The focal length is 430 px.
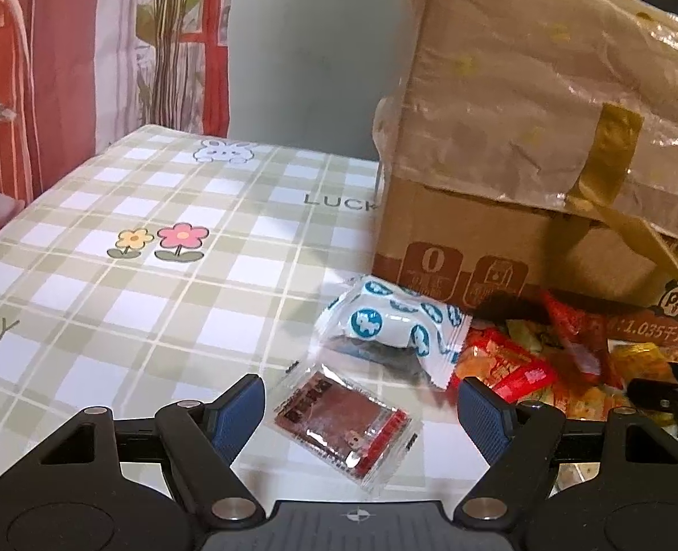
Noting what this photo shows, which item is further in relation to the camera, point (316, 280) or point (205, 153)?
point (205, 153)

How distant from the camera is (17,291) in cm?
23.7

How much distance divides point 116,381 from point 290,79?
1.151 meters

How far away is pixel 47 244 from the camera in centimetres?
28.3

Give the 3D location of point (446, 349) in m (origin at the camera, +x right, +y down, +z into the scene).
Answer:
(0.060, 0.041, 0.229)

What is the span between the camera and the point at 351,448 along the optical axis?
0.621 feet

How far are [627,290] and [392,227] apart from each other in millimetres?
170

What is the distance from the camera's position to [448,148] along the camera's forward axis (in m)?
0.211

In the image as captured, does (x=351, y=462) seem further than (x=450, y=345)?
No

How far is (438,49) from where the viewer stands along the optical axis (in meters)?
0.183

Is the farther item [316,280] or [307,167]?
[307,167]

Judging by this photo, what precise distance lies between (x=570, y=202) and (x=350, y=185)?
9.81 inches

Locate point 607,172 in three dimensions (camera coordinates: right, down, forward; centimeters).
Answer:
(15.0, -5.9, 20.0)

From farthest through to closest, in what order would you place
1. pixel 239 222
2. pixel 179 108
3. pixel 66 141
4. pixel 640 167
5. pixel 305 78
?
pixel 305 78, pixel 179 108, pixel 66 141, pixel 239 222, pixel 640 167

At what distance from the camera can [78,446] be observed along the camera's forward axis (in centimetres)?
7.6

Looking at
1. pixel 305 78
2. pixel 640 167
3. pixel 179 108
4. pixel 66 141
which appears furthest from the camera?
pixel 305 78

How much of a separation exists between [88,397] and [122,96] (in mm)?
458

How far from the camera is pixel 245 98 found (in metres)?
1.109

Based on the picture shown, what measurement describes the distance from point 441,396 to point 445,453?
3.7 centimetres

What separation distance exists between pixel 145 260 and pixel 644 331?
37.5 centimetres

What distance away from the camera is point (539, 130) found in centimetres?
19.6

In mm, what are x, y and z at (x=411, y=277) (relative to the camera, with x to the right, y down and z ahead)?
(45, 1, 263)

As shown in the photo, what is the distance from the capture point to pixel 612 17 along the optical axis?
0.483 feet
